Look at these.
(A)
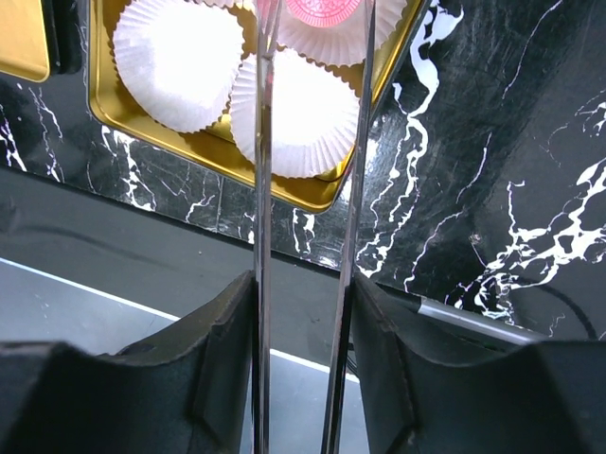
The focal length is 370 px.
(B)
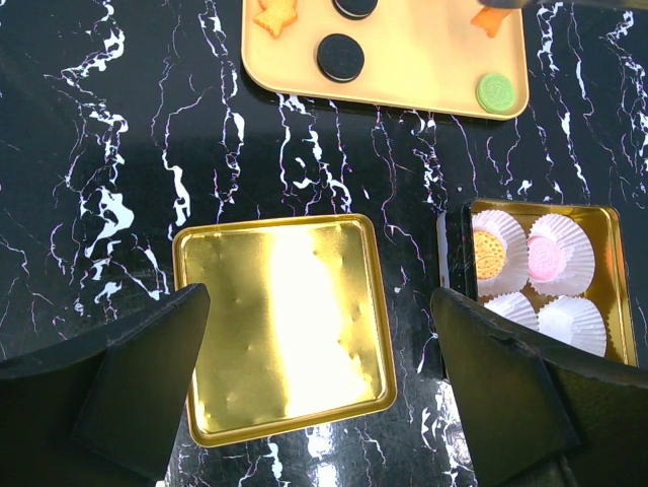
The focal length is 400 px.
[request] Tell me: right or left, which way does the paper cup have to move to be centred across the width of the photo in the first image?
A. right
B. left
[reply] A
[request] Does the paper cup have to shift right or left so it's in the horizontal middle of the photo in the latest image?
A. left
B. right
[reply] A
